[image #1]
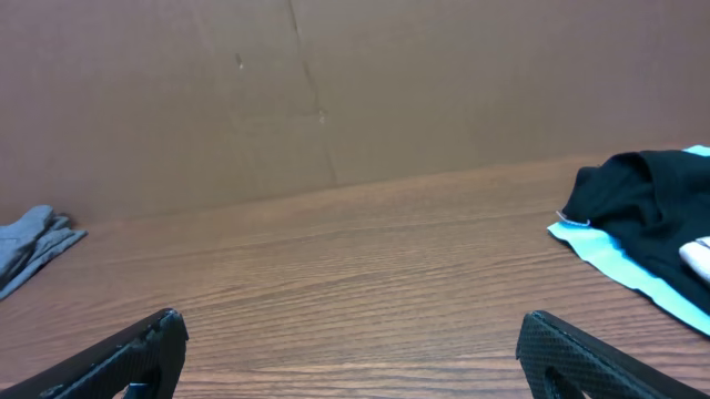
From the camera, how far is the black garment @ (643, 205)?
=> Approximately 356 millimetres.
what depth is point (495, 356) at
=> 286 millimetres, roughly.
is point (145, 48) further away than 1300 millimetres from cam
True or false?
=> False
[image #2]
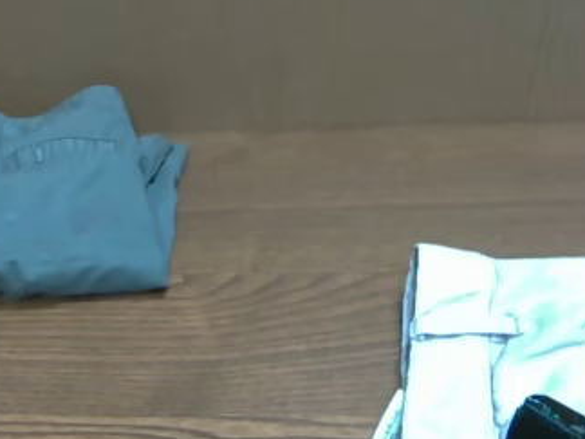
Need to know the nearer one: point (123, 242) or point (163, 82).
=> Point (123, 242) is nearer.
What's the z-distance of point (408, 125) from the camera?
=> It's roughly 606 millimetres from the lens.
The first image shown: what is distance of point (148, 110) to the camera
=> It's about 598 millimetres away.
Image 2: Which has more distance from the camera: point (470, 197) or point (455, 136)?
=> Point (455, 136) is further.
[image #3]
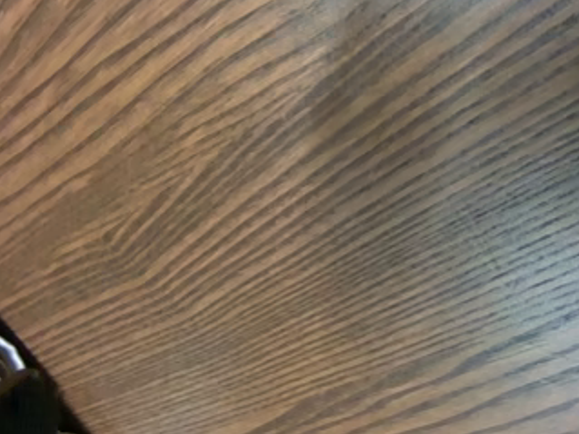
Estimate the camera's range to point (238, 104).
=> Somewhere near 167 millimetres.
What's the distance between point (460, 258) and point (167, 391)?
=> ~141 millimetres
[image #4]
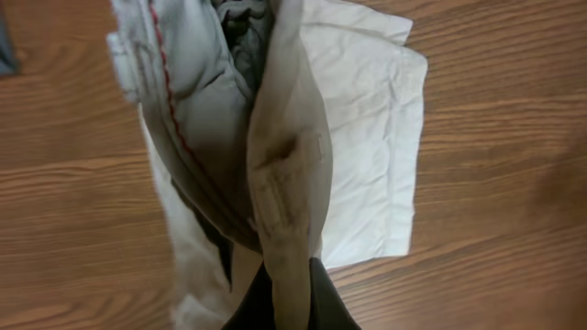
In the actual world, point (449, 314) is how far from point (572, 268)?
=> Close to 169 millimetres.
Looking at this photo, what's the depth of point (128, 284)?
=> Close to 346 millimetres.
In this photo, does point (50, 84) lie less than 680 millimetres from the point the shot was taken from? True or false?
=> True
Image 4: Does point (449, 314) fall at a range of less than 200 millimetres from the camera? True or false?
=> False
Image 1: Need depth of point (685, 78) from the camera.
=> Maybe 524 millimetres.
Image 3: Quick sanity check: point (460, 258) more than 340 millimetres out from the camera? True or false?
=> False
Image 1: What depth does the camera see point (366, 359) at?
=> 307 millimetres or so.
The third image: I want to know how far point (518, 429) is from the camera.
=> 186 millimetres or so.
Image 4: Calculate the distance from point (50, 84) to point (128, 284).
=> I'd say 238 millimetres.
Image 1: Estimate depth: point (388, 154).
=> Close to 610 millimetres.
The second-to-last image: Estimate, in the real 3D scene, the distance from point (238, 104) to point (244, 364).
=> It's about 101 millimetres.
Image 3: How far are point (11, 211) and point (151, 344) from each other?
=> It's about 73 millimetres.
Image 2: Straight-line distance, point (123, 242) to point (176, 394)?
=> approx 119 millimetres
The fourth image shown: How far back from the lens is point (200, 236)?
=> It's about 326 millimetres away.
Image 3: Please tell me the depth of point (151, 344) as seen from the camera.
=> The camera is 236 millimetres from point (151, 344).
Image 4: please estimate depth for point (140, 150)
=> That's 329 millimetres.
